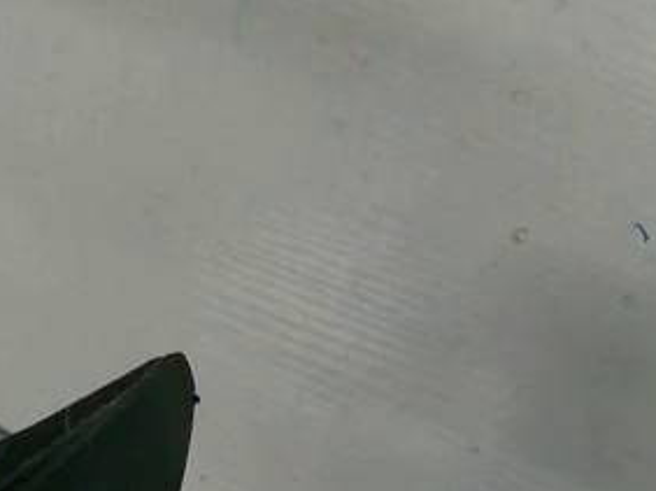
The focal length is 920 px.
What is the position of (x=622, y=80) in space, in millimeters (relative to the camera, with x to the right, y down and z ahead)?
(74, -41, 223)

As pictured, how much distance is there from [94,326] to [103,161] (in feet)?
0.160

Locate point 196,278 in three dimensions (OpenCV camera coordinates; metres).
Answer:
(-0.037, 0.009, 0.268)

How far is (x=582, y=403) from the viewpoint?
0.753ft

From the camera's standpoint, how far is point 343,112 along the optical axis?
0.251m

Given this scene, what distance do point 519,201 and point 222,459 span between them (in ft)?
0.371

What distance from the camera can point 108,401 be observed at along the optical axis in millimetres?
124

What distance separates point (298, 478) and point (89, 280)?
0.086 meters

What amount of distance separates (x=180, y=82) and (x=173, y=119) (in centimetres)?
1.1

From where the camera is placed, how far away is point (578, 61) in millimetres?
227

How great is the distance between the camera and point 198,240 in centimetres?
26.8

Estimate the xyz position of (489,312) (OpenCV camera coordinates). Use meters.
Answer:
(0.043, 0.018, 0.238)

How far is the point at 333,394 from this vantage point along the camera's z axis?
10.01 inches

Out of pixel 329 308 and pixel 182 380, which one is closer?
pixel 182 380

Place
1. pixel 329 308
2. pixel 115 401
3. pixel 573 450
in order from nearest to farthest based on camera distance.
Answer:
pixel 115 401
pixel 573 450
pixel 329 308

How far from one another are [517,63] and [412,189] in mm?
43

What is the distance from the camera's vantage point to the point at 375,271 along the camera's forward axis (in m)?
0.249

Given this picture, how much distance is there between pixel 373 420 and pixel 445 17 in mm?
109

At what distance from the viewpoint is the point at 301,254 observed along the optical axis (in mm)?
256

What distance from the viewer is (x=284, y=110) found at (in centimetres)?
25.7

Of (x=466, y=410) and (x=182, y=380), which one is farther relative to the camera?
(x=466, y=410)

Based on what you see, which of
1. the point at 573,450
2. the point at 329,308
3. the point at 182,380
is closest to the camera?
the point at 182,380
